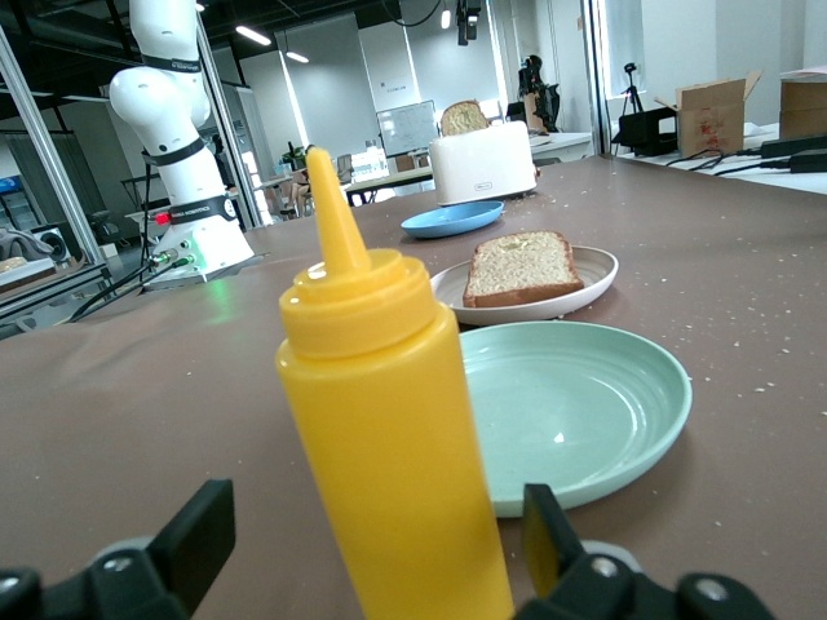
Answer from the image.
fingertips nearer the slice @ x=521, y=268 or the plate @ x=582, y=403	the plate
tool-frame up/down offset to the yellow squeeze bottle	0.055 meters up
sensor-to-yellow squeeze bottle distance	0.110 meters
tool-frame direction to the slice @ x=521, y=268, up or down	up
